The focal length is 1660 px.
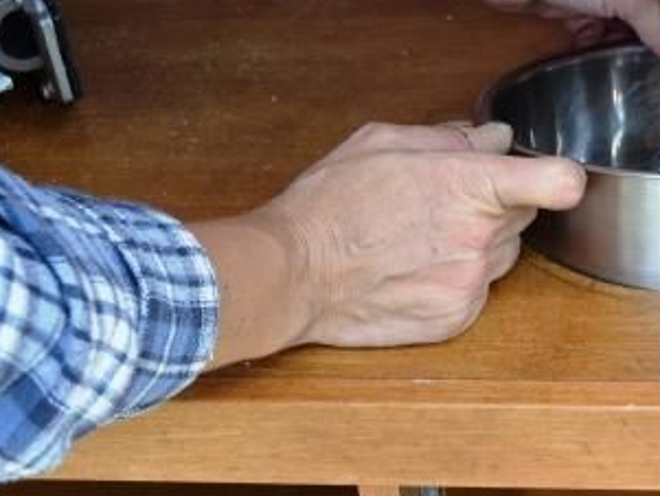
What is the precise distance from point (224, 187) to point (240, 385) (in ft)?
0.63

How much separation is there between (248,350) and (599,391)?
160 millimetres

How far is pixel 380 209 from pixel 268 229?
0.19ft

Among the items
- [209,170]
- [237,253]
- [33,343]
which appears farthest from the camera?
[209,170]

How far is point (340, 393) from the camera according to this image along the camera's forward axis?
771 mm

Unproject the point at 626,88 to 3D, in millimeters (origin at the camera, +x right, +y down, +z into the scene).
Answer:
(182, -98, 1018)

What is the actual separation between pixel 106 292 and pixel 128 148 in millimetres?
365

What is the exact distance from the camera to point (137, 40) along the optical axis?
3.92 ft

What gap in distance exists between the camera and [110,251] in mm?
682

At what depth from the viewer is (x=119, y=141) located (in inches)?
40.4

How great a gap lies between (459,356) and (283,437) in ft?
0.30

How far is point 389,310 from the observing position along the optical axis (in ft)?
2.61

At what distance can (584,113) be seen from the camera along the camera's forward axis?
1.01 metres

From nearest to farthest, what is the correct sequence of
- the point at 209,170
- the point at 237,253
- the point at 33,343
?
the point at 33,343
the point at 237,253
the point at 209,170

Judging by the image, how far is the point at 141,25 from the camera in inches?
48.2

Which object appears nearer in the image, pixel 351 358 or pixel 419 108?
pixel 351 358

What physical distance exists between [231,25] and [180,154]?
24 cm

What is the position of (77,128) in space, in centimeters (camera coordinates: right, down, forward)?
(-16, -7, 105)

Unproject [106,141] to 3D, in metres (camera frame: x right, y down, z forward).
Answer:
(-0.14, -0.06, 1.03)

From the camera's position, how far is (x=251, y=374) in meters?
0.79

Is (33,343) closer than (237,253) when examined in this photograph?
Yes

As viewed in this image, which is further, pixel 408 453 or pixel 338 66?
pixel 338 66

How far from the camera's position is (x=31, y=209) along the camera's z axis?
0.65 meters
